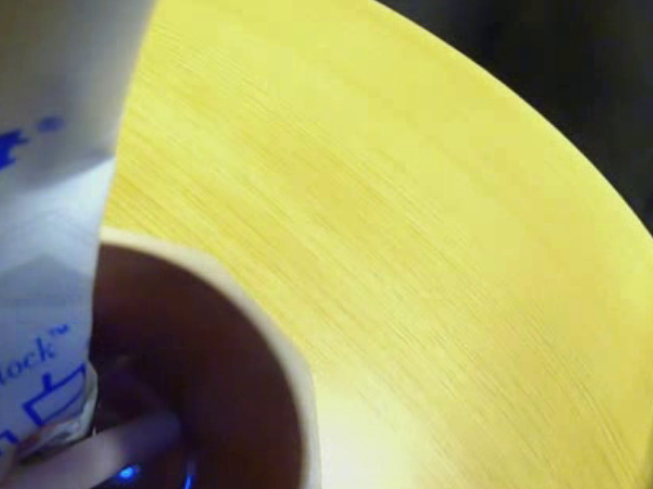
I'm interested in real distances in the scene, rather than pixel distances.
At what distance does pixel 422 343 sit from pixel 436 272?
0.04 m

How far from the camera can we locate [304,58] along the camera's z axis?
11.92 inches

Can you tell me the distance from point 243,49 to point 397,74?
0.11m

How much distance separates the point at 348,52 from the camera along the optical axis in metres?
0.33

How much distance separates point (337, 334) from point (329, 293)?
20 millimetres

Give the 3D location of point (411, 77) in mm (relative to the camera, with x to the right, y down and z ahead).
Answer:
(71, -130, 336)

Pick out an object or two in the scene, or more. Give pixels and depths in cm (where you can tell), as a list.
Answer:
- cup (249,352)
- desktop (471,290): 24.4 cm

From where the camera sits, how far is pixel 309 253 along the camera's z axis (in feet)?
0.72

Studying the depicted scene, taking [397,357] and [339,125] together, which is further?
[339,125]

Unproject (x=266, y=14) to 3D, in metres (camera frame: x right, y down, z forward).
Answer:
(-0.021, -0.182, 0.324)

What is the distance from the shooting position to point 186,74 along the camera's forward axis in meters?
0.26

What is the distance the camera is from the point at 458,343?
0.23m

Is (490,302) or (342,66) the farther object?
(342,66)

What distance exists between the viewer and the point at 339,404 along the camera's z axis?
18.9 centimetres

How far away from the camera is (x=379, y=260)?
232 millimetres

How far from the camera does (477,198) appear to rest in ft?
0.93

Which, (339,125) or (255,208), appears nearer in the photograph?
(255,208)

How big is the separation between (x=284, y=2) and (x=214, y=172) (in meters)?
0.21
